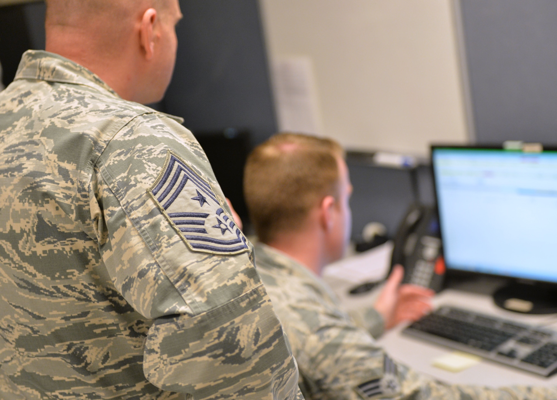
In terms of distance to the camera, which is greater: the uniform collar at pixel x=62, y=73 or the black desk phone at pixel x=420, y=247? From the camera's viewpoint, the farther of the uniform collar at pixel x=62, y=73 and the black desk phone at pixel x=420, y=247 is the black desk phone.
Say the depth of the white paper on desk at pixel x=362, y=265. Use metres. The estimated depth of the white paper on desk at pixel x=362, y=265 from the camera is 2.051 m.
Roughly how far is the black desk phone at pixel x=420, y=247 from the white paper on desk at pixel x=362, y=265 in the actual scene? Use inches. distance from the black desk phone at pixel x=420, y=247 to the white paper on desk at pixel x=362, y=265 is roughly 7.8 in
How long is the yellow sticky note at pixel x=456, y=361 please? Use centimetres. Judging from the image, the yellow sticky note at pixel x=456, y=361 is about 8.4 cm long.
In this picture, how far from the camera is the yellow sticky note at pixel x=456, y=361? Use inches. The depth of the yellow sticky note at pixel x=456, y=361 is 59.7 in.
